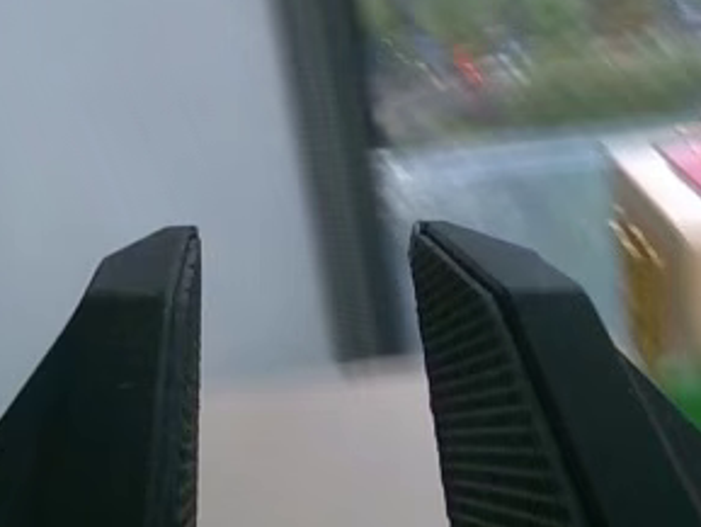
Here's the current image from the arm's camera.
Question: Please determine how far apart point (x=559, y=375) and point (x=61, y=404) are. Answer in metres. Reply in plain English.
Answer: I get 0.035 m.

Question: depth from camera for point (x=559, y=375)
Answer in metres. Reply in plain English.
Answer: Close to 0.072 m.

Question: What is the range offset of point (x=289, y=112) behind point (x=44, y=372) (metres)? Reply in plain English.
Answer: Around 0.563 m, I think.

Question: the depth at point (x=432, y=297) (metres)? Reply in plain English.
Answer: Point (x=432, y=297) sits about 0.094 m away.

Question: How far back from the lens is point (x=61, y=404) (metres)? Reply in plain English.
Answer: Depth: 0.067 m.

